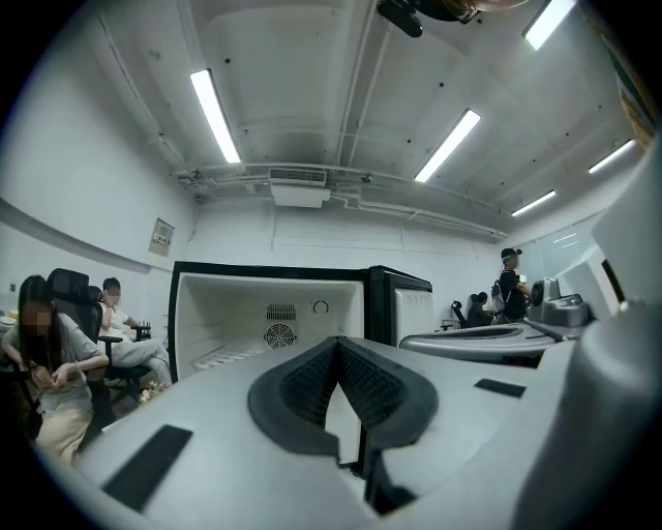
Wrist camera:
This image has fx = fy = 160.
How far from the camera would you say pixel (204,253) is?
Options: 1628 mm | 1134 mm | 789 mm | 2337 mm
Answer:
2337 mm
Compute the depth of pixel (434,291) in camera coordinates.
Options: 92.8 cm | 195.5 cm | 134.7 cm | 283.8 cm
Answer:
283.8 cm
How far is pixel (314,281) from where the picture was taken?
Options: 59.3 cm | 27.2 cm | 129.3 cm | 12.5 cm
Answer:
27.2 cm
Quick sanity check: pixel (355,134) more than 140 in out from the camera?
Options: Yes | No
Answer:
No
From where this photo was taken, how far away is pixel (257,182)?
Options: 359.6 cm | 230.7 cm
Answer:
230.7 cm
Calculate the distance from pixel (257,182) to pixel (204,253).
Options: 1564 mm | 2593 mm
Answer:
1564 mm
